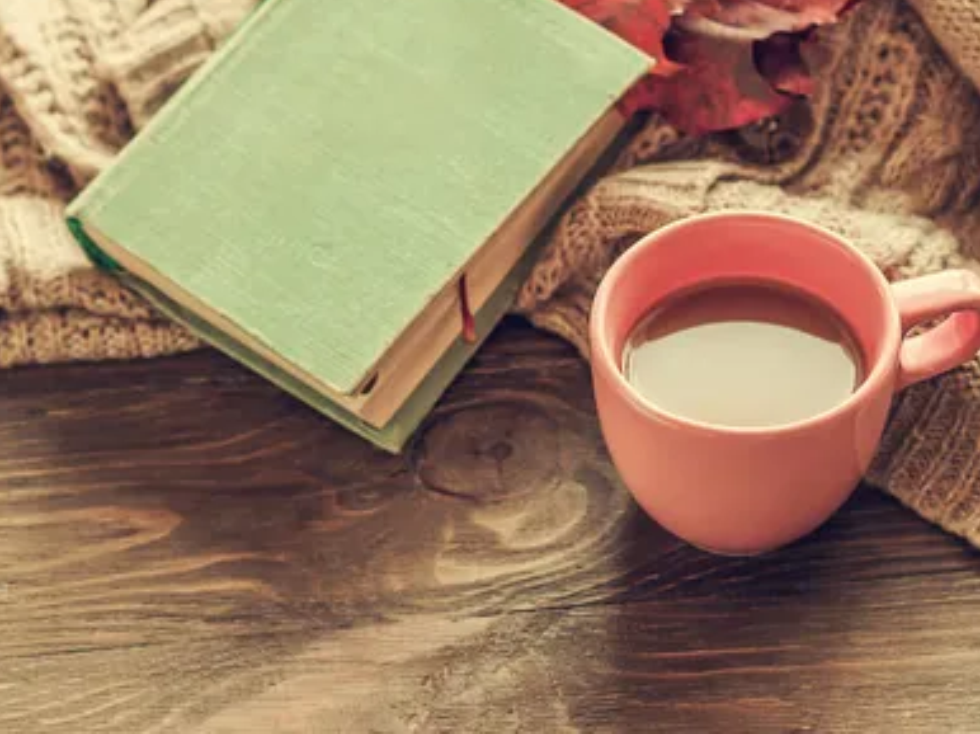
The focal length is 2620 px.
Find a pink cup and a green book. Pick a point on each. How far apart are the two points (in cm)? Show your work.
Pink cup: at (793, 455), depth ≈ 73.7 cm
Green book: at (364, 168), depth ≈ 81.4 cm
Offset in the image plane ≈ 15.0 cm
Depth offset = 81.4 - 73.7 = 7.7 cm
Total distance = sqrt(offset in the image plane^2 + depth offset^2) = sqrt(15.0^2 + 7.7^2) = 16.9 cm
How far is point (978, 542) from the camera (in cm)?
79.4
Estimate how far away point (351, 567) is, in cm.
80.8
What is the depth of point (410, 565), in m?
0.808
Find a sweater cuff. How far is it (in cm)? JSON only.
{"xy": [31, 293], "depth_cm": 85.2}
